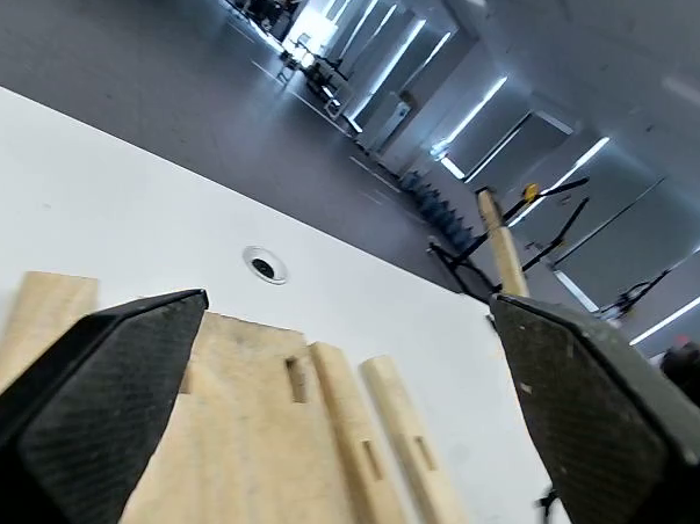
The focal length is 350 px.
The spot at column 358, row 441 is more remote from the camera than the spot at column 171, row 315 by 19.0 centimetres.
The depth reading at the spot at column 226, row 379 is 22.7 centimetres.
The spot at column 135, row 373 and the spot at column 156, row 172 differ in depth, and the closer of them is the spot at column 135, row 373.
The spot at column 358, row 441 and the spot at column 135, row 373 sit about 24.1 centimetres from each other.
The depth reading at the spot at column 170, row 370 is 7.8 centimetres.
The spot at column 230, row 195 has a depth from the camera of 47.3 centimetres.
